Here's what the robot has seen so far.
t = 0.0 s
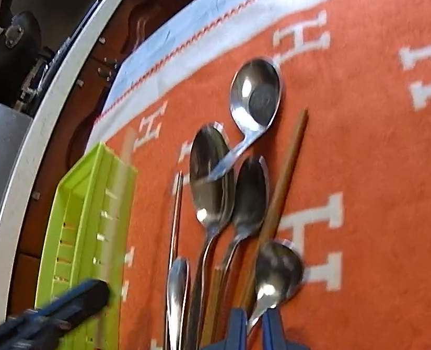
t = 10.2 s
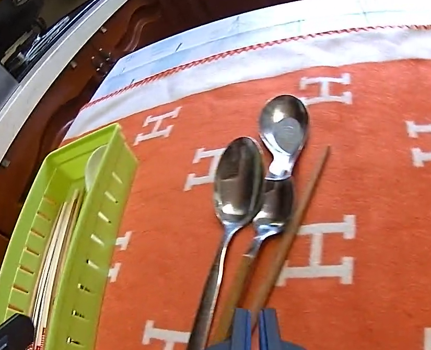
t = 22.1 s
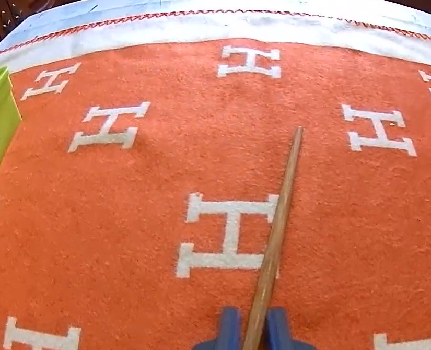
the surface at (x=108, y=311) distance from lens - 13 centimeters.
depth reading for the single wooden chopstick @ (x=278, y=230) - 14 centimeters.
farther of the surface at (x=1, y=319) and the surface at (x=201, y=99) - The surface at (x=201, y=99).
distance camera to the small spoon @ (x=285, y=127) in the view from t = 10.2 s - 24 centimeters.
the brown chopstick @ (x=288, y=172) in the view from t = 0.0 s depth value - 16 centimeters.
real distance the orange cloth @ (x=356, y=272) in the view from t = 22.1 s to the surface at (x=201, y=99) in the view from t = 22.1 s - 14 centimeters.
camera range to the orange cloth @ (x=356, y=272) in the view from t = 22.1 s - 13 centimeters.
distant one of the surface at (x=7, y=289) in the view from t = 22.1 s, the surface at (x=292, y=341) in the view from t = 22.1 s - The surface at (x=7, y=289) in the view from t = 22.1 s.
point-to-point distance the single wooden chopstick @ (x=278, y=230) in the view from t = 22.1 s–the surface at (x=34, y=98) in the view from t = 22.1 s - 23 centimeters.
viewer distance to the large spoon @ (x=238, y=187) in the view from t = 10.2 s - 21 centimeters.
